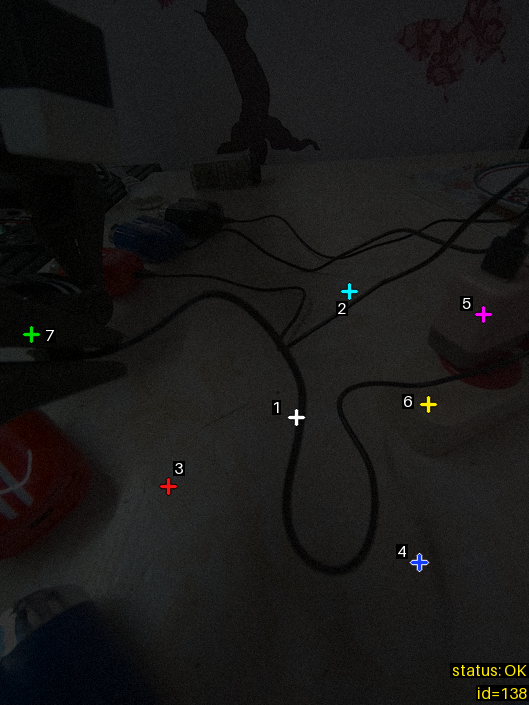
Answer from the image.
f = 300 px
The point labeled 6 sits 14.4 cm from the camera.
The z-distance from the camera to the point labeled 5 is 12.7 cm.
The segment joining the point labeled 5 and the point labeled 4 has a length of 10.9 cm.
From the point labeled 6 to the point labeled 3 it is 13.0 cm.
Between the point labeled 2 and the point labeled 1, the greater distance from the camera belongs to the point labeled 2.
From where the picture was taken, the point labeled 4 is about 12.3 cm away.
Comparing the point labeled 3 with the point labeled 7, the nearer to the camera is the point labeled 7.
